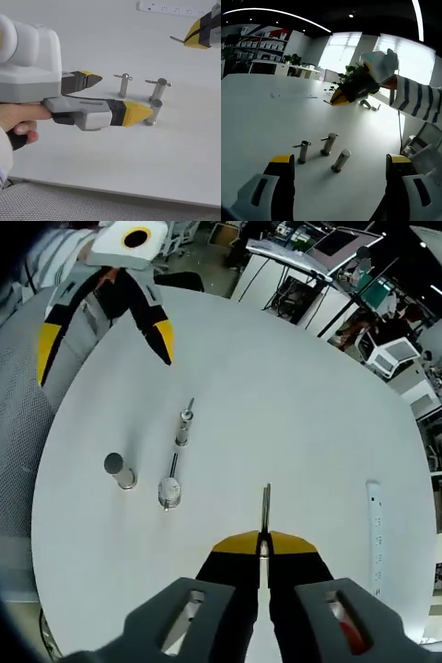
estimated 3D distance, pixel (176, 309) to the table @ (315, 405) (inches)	14
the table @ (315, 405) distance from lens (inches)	14
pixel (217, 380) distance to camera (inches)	12
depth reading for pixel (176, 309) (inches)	14
